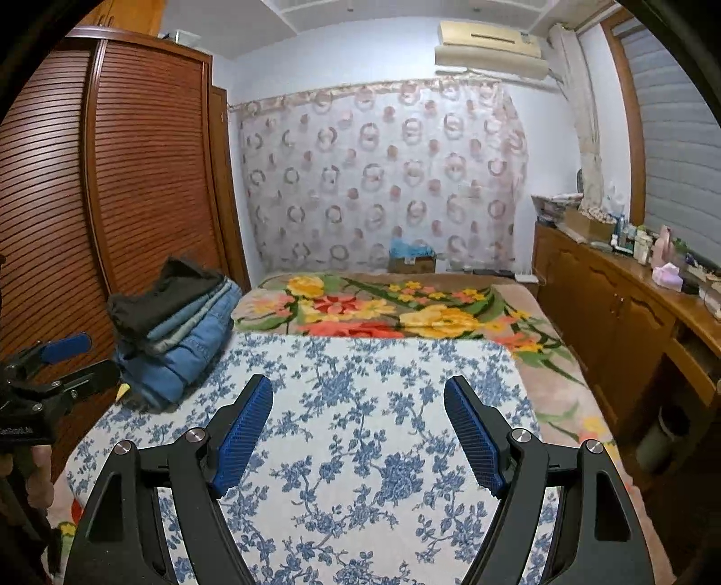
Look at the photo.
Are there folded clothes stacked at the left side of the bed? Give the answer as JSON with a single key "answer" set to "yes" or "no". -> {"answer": "yes"}
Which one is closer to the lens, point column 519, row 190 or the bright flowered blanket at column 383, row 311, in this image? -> The bright flowered blanket at column 383, row 311.
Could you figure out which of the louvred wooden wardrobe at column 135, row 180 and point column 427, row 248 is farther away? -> Point column 427, row 248.
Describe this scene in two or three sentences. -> This is a bedroom with a bed covered by a blue-and-white floral cloth and a colourful flowered blanket, with a pile of folded clothes on the left. A tall slatted wooden wardrobe stands on the left, and a wooden counter with cupboards and assorted items runs along the right. Black gripper jaws with blue pads show in the foreground.
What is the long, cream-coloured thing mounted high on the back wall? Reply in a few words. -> An air conditioner
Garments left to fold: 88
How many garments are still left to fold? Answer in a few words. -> 88 garments
